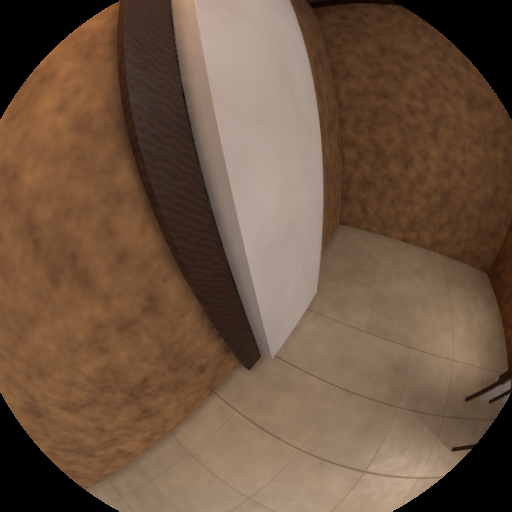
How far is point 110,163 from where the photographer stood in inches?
9.46

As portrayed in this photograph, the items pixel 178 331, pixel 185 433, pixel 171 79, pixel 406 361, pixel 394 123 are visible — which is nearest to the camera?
pixel 171 79

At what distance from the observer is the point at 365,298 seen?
1.149 metres

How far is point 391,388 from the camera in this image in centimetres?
58.2

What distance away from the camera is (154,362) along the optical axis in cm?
45.1

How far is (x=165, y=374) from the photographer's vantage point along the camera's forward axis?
497mm

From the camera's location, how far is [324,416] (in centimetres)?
59.3

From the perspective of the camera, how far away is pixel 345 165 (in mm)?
1588

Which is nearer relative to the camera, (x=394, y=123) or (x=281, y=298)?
(x=281, y=298)

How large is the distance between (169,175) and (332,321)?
121.4cm

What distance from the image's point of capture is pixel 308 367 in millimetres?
855

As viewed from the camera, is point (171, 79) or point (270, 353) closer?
point (171, 79)

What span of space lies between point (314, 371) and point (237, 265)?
2.704 feet

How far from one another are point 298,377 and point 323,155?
152.2cm

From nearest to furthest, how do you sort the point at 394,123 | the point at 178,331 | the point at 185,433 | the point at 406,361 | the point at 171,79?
the point at 171,79 → the point at 178,331 → the point at 185,433 → the point at 406,361 → the point at 394,123

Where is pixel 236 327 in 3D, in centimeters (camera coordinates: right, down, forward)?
(-7.7, 28.2, 64.7)

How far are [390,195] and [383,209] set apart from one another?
7.61 inches

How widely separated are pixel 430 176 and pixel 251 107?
1.954 metres

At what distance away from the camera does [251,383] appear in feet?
2.725

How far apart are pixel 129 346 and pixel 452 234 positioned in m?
2.722

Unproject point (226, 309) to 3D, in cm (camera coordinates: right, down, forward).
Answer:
(-10.0, 18.1, 56.7)

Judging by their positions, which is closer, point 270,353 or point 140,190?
point 140,190

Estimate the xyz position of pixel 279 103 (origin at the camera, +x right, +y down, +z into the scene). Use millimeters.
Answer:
(67, -436, 362)
